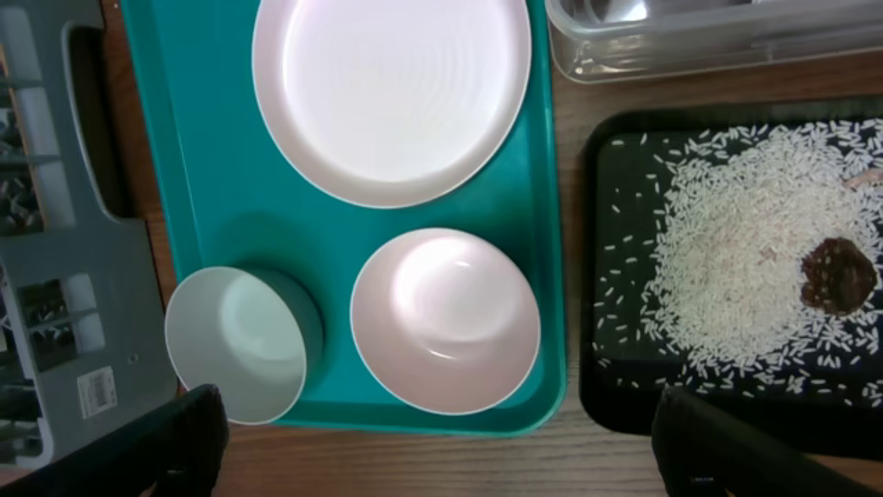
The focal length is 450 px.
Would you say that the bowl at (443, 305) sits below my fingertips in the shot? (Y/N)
N
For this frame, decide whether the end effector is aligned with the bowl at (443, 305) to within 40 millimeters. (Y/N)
N
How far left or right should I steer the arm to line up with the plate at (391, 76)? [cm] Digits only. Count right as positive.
-3
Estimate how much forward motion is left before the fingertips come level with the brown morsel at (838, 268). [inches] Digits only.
6
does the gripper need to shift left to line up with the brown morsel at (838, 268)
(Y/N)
N
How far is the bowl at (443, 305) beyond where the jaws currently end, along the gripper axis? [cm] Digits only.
19
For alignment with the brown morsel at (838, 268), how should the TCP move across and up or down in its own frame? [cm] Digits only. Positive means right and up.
21, -4
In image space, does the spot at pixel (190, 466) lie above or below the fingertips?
below
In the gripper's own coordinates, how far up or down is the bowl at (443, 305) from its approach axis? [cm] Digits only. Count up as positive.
-9
